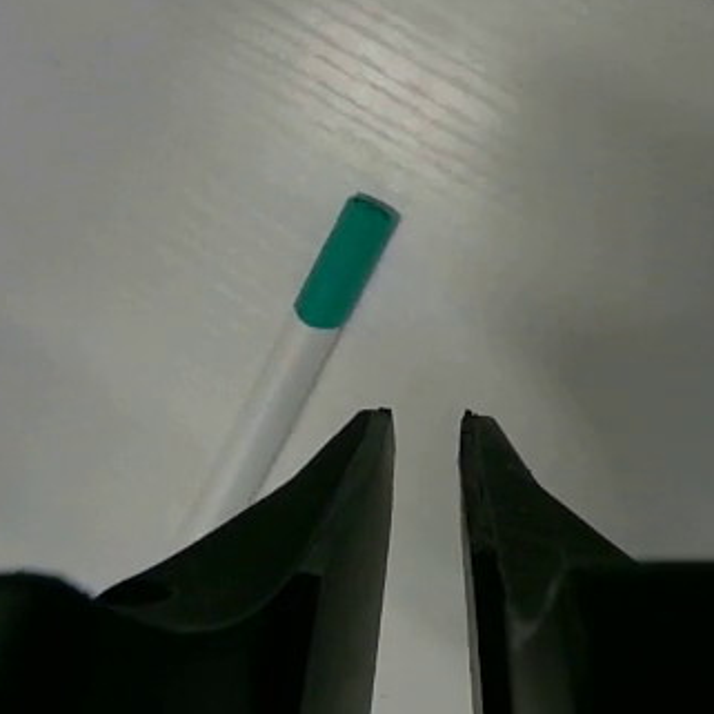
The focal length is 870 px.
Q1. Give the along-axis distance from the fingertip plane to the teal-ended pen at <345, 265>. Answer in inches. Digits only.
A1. 2.5

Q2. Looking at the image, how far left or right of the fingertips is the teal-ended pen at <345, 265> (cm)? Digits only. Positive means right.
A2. -2.0

